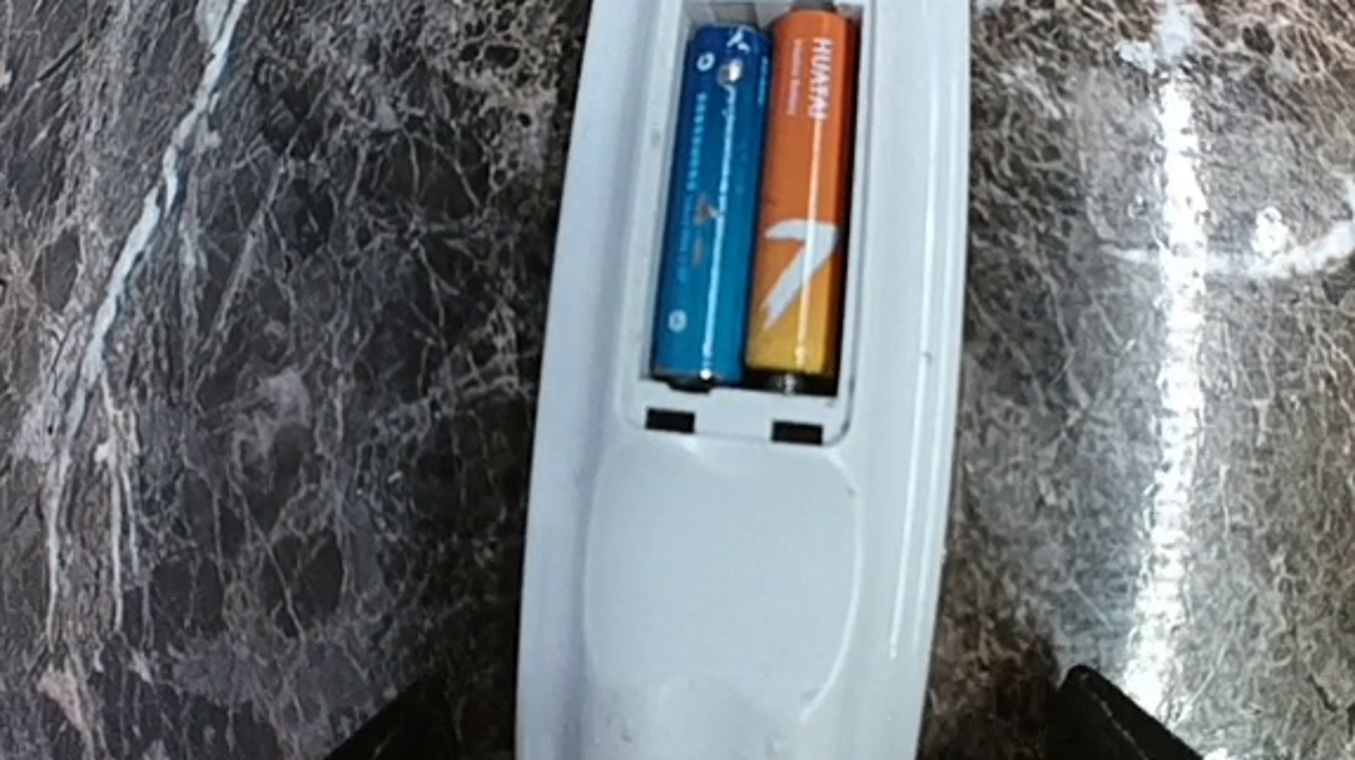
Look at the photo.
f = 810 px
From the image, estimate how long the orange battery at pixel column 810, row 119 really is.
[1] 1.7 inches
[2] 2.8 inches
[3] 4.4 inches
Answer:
[1] 1.7 inches
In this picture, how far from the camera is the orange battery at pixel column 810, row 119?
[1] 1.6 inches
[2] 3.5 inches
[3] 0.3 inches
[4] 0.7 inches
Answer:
[2] 3.5 inches
